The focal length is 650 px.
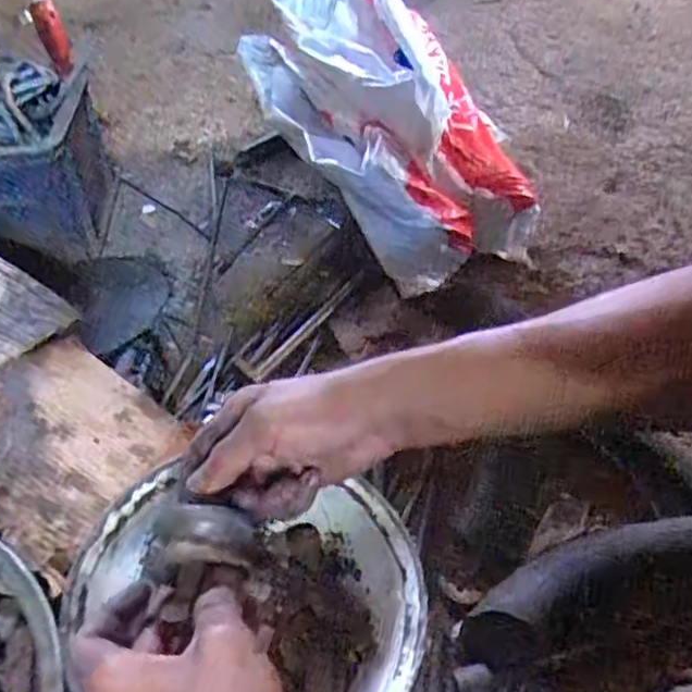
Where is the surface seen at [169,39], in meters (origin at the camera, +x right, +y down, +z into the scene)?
(-0.351, -0.611, 1.315)

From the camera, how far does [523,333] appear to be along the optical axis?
350 mm

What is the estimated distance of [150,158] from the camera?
1004 mm

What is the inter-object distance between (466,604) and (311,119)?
2.014 feet

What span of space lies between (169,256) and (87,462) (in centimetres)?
38.3

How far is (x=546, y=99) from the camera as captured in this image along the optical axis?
1084mm

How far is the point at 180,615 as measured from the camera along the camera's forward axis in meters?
0.337

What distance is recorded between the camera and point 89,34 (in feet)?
4.182

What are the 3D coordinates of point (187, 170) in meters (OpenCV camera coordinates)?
(-0.234, -0.261, 0.980)

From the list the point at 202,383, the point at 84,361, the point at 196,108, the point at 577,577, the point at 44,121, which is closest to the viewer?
the point at 577,577

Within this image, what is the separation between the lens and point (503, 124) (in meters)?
1.042

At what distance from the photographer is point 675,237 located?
0.838 m

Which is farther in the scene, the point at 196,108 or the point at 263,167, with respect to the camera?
the point at 196,108

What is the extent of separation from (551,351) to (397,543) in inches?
7.76

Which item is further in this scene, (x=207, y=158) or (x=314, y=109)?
(x=207, y=158)

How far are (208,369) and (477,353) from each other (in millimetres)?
394

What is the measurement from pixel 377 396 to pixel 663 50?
3.696 feet

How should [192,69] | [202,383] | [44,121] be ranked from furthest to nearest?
1. [192,69]
2. [44,121]
3. [202,383]

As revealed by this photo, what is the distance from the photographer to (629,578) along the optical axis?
0.529 metres

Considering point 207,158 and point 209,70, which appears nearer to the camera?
point 207,158

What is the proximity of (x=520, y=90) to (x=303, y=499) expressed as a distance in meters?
0.957

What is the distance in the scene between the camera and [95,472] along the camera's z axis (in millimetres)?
484

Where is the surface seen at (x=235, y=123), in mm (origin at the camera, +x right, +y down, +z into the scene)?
(-177, -358, 1058)
